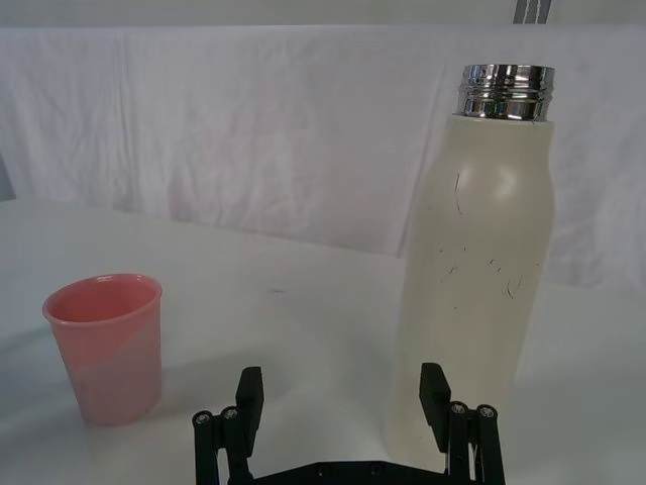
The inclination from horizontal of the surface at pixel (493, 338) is 90 degrees.
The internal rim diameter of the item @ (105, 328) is 0.06 meters.
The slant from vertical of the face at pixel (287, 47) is 4 degrees.
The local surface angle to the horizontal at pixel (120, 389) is 85 degrees.
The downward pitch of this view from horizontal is 20 degrees.
